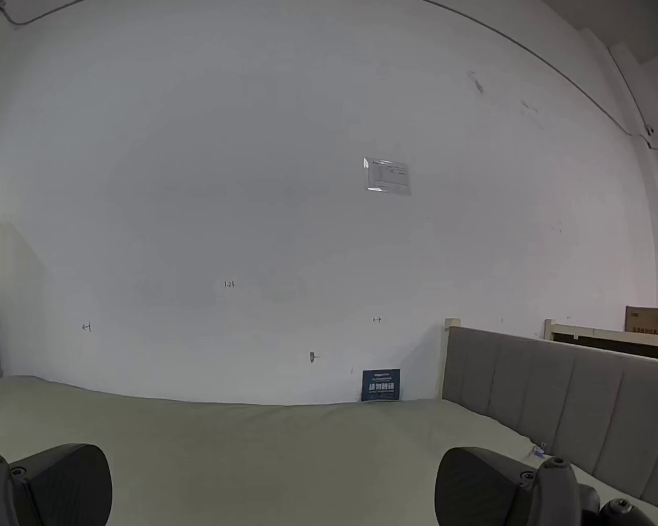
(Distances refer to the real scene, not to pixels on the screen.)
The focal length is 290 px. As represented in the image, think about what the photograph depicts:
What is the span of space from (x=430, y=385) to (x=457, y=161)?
111.7 centimetres

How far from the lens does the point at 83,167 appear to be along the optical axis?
3.249 ft

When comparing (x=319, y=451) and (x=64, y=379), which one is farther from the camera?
(x=64, y=379)

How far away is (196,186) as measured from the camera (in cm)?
110.2

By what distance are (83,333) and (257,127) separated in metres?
1.187

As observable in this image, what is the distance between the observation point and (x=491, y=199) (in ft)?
4.759

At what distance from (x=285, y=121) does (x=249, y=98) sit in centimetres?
20.9

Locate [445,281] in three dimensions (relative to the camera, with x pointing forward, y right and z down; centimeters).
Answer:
(130.9, 54.5, 7.5)

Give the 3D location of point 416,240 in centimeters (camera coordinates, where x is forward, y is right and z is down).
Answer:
(129.7, 39.6, -10.8)

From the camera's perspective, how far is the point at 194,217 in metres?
1.084

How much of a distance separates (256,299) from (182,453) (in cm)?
64.4

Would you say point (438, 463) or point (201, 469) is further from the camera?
point (438, 463)

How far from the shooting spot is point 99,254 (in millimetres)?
969

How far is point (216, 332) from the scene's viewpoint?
3.425 feet

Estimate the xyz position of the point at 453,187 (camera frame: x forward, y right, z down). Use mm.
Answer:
(1393, 638, -393)

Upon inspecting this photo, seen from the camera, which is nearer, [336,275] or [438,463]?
[438,463]

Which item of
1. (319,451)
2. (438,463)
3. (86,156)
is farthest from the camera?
(86,156)

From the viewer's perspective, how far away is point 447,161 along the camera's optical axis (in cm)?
140.6

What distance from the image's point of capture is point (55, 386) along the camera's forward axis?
76.3 cm

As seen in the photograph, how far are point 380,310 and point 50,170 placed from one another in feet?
5.645

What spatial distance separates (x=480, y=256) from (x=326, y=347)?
90.0 cm

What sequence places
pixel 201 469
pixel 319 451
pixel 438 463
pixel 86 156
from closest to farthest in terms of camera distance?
pixel 201 469
pixel 438 463
pixel 319 451
pixel 86 156

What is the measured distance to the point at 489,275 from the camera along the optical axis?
1.383 m
